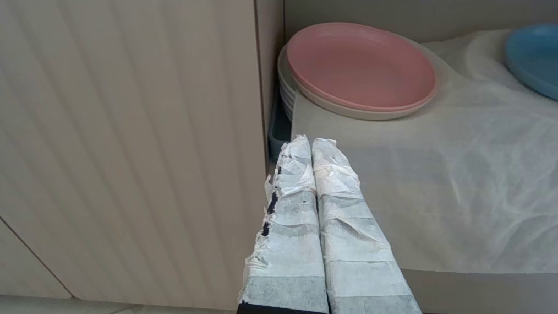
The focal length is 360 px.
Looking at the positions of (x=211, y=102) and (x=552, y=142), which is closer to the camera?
(x=211, y=102)

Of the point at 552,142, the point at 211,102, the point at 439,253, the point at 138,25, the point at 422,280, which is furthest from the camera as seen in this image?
the point at 422,280

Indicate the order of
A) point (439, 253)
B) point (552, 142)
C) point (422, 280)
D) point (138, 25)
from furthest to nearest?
point (422, 280), point (439, 253), point (552, 142), point (138, 25)

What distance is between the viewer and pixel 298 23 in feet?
2.261

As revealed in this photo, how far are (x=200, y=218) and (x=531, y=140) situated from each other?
17.15 inches

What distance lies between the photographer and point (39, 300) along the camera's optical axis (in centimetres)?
80.0

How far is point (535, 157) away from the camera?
0.426 m

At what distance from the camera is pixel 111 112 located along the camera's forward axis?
0.388 m

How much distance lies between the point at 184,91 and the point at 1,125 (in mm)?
236

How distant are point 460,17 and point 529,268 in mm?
437

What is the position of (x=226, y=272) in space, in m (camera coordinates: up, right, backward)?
(-0.195, -0.088, -0.598)

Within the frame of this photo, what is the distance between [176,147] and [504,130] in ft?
1.296

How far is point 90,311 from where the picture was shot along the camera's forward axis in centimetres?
77.2

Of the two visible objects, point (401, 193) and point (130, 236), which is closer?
point (401, 193)

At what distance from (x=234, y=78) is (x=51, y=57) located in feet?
0.585

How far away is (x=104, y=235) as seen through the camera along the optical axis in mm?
554

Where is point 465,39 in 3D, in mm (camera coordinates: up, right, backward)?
(200, 319, -617)

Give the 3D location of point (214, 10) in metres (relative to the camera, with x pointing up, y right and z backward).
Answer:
(0.122, -0.054, -0.305)

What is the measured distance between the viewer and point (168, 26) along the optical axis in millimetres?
318

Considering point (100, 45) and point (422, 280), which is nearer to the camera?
point (100, 45)

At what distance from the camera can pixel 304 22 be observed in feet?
2.247

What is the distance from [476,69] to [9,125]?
1.995 ft

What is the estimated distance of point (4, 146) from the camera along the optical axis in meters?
0.441
